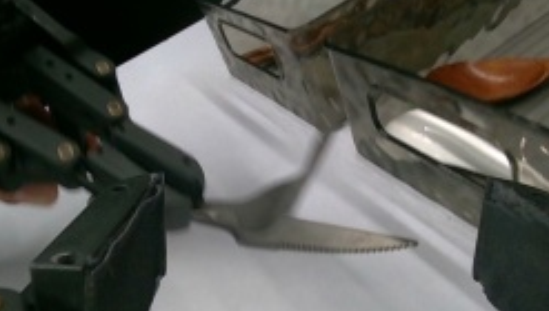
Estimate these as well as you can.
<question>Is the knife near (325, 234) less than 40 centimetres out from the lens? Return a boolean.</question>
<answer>true</answer>
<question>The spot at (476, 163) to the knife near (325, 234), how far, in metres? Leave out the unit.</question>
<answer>0.083</answer>
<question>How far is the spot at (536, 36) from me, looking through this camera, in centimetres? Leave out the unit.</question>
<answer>32.1</answer>
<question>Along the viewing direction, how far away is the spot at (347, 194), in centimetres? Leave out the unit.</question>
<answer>26.9</answer>
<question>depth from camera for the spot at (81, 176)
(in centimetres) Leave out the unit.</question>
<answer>17.7</answer>
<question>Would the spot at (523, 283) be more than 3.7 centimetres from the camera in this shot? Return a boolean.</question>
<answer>true</answer>
